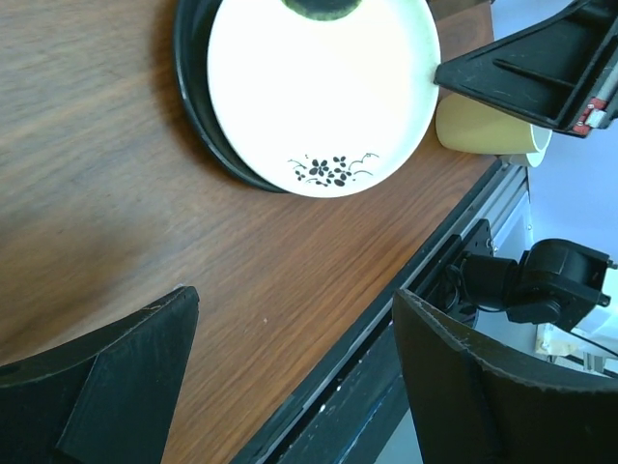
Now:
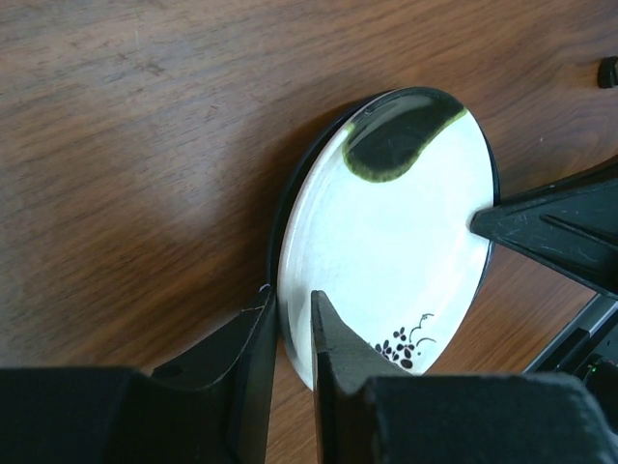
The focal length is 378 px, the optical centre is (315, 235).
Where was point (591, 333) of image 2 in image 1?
[462, 236]
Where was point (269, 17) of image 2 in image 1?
out of view
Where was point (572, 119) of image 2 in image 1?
hidden
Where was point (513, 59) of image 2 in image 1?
out of view
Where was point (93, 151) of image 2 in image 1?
out of view
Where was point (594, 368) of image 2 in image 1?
[465, 259]
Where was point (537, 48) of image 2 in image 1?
out of view
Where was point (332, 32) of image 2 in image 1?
out of view
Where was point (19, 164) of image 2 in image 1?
out of view
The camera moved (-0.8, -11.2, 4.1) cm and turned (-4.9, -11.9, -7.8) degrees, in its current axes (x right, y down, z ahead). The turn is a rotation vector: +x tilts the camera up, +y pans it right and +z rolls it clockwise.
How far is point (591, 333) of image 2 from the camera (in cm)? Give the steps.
In image 1: (462, 236)
Lens distortion: small
Without the rotation = (462, 236) rotated by (4.9, 11.9, 7.8) degrees = (563, 230)
Parallax in y = 230 - 333 = -103 px
Pixels from centre = 230 - 235 = -5 px
Depth = (focal length · move down - pixels from centre · move ahead) / parallax = (378 · (-11.2) - (-5) · 4.1) / (-103) = (-4233.6 - (-20.5)) / (-103) = -4213.1 / (-103) = 40.9 cm
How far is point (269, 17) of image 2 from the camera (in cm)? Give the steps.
In image 1: out of view, so can't triangulate
Depth by eye ≈ 14.7 cm
